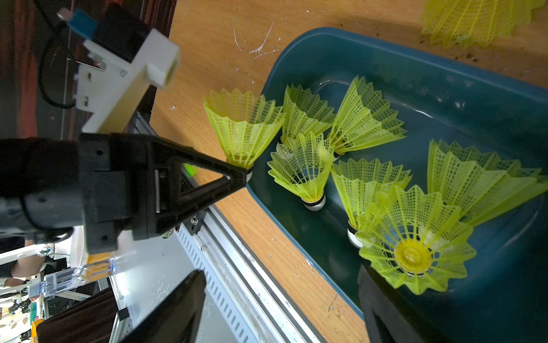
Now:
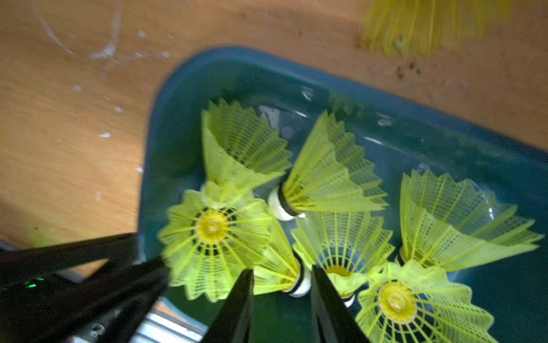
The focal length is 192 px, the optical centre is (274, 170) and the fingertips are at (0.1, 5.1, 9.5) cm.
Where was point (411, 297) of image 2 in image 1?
[427, 254]
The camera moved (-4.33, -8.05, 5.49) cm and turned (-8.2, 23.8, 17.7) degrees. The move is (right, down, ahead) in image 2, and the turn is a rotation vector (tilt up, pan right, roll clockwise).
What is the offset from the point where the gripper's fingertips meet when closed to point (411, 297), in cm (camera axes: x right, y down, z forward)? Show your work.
Same point in image 1: (427, 254)
Lens distortion: small
Corrected for the turn = (427, 254) rotated by (8.2, -23.8, -17.7) degrees = (332, 182)
Shift in y = 182 − 297 = -115 px
Pixels from centre = 182 − 170 = 12 px
Depth = (focal length × move down − pixels from centre × move ahead) / shift = (192 × (-8.05) − 12 × 5.49) / (-115) = (-1545.6 − 65.88) / (-115) = -1611.48 / (-115) = 14.0 cm
Right of the camera ≈ 10.0 cm
Down from the camera ≈ 8.6 cm
From the fingertips = (right, down, depth) − fingertips = (10.0, 8.6, 14.0) − (0.1, 5.1, 9.5) = (9.9, 3.5, 4.5) cm
Is that point where the fingertips would close? no
